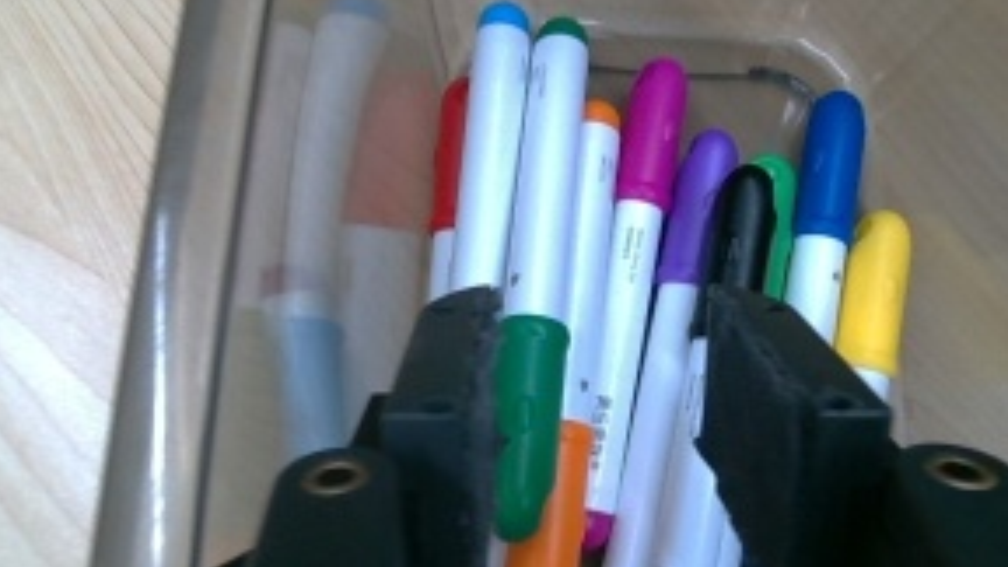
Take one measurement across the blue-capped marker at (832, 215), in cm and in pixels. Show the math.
Physical size ≈ 1.6 cm
Endpoints: (795, 211), (854, 218)
Size in pixels = sqrt((854 - 795)^2 + (218 - 211)^2) = 59 px
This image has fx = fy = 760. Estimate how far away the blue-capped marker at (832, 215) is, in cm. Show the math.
Depth = focal length * physical size / size in pixels = 760 * 1.6 / 59 = 20.6 cm
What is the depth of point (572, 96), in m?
0.196
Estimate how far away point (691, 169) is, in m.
0.205
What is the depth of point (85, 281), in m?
0.209
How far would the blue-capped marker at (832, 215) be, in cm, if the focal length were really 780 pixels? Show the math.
Depth = focal length * physical size / size in pixels = 780 * 1.6 / 59 = 21.2 cm
